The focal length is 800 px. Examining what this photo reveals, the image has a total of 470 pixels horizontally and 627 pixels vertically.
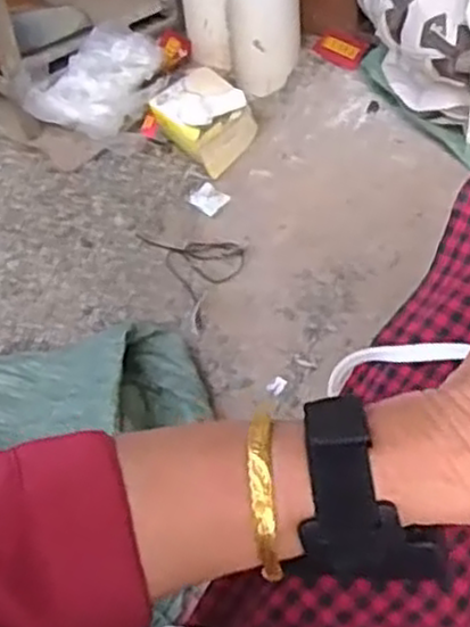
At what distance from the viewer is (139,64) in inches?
46.63

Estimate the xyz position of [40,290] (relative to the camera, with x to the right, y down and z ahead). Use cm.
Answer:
(-26.0, -3.5, 108.4)

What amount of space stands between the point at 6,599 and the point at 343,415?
5.08 inches

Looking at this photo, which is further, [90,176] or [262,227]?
[90,176]

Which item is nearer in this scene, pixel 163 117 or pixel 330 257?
pixel 330 257

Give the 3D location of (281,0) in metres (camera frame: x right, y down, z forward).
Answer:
(0.069, -0.465, 1.125)

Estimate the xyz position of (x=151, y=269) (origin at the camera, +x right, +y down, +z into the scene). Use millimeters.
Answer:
(-111, -63, 1079)

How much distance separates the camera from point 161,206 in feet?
3.779

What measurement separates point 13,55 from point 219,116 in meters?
0.341

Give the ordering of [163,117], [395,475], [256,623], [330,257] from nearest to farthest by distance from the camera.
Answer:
[395,475]
[256,623]
[330,257]
[163,117]

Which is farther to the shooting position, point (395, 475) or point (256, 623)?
point (256, 623)

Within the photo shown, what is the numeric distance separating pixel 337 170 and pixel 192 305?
0.262 m

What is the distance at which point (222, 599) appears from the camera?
41.2cm

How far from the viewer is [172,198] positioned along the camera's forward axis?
1155mm

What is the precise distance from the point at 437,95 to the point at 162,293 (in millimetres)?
435

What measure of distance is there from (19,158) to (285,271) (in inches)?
19.60

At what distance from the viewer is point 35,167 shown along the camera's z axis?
121.2 centimetres

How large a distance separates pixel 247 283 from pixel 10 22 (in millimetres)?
524

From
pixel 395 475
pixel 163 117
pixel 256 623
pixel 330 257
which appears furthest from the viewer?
pixel 163 117

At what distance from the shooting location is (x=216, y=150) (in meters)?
1.136

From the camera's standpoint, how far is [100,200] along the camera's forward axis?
116.1cm

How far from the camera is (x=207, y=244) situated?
108.2 centimetres

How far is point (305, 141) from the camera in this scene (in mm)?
1126
